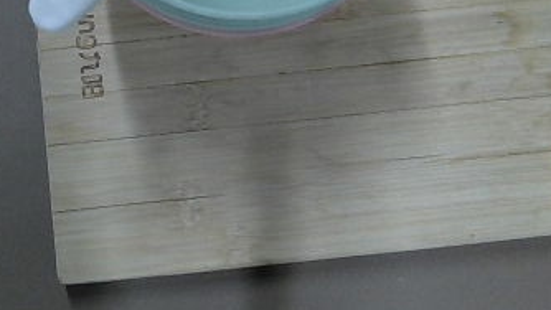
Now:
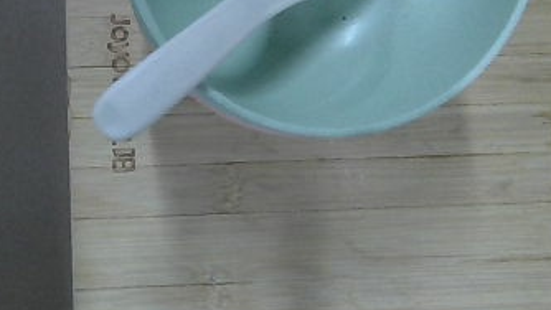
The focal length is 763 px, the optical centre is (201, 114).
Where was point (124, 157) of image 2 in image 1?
[92, 84]
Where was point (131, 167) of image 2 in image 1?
[99, 93]
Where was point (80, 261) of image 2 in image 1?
[57, 184]
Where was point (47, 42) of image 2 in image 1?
out of view
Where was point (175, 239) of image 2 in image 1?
[146, 158]
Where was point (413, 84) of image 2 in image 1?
out of view
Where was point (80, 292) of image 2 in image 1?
[58, 214]
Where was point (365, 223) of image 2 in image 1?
[328, 131]
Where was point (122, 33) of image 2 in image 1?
out of view
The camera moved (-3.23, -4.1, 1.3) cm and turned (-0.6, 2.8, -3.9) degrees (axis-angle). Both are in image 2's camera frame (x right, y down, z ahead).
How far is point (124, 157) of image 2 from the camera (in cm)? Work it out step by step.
Same point in image 1: (92, 84)
Lens distortion: small
With the camera's turn undone = (92, 84) rotated by (0.6, -2.8, 3.9) degrees = (56, 67)
Disparity in y = 67 − 157 = -90 px
Pixels from centre = 67 − 114 = -47 px
Depth = (focal length × move down − pixels from centre × move ahead) ÷ disparity = (763 × (-4.1) − (-47) × 1.3) ÷ (-90) = (-3128.3 − (-61.1)) ÷ (-90) = -3067.2 ÷ (-90) = 34.1 cm
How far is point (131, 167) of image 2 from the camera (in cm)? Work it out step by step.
Same point in image 1: (99, 93)
Lens distortion: small
With the camera's turn undone = (99, 93) rotated by (0.6, -2.8, 3.9) degrees = (63, 77)
Disparity in y = 77 − 167 = -90 px
Pixels from centre = 77 − 114 = -37 px
Depth = (focal length × move down − pixels from centre × move ahead) ÷ disparity = (763 × (-4.1) − (-37) × 1.3) ÷ (-90) = (-3128.3 − (-48.1)) ÷ (-90) = -3080.2 ÷ (-90) = 34.2 cm
